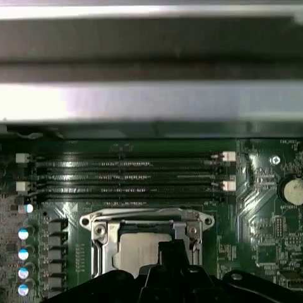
I want to know how far the cpu seen at column 140, row 249 is from the camera. Use centimetres. Just the number.

18.3

Distance from camera to the point at column 44, row 214 minus distance to the point at column 272, row 101: what is it? Use centimetres. Just the number.

15.1

What depth does the camera see the point at column 269, row 215 at? Use centimetres. Just the number.

18.9

